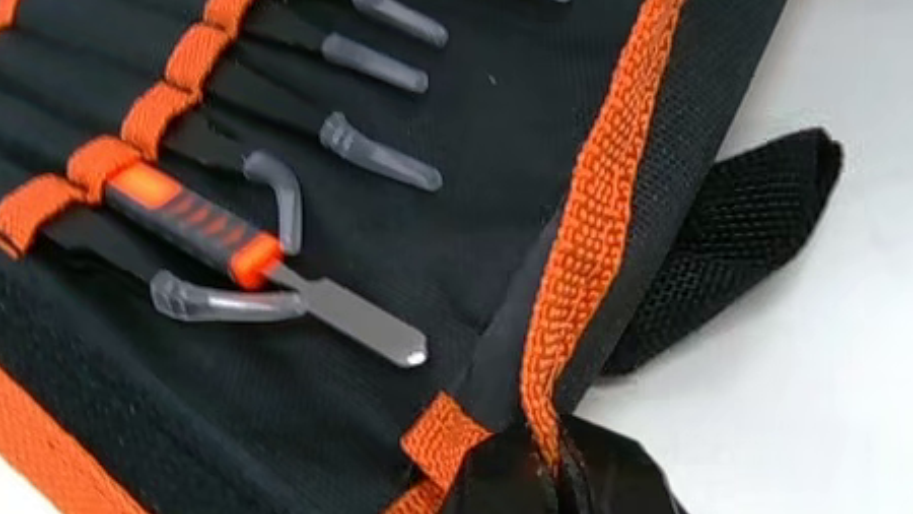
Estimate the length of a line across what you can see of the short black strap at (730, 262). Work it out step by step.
True size ≈ 1.4 cm
Edge pixels: (678, 234), (762, 279)
Size in the image = √((762 − 678)² + (279 − 234)²) = 95 px
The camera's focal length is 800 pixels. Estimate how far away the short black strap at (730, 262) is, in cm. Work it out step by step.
Distance from the camera = focal length × true size / size in the image = 800 × 1.4 / 95 = 11.8 cm
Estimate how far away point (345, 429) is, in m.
0.116
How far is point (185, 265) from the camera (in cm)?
13.6
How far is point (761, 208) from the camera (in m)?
0.113
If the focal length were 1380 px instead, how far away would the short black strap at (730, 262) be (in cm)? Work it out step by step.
Distance from the camera = focal length × true size / size in the image = 1380 × 1.4 / 95 = 20.3 cm
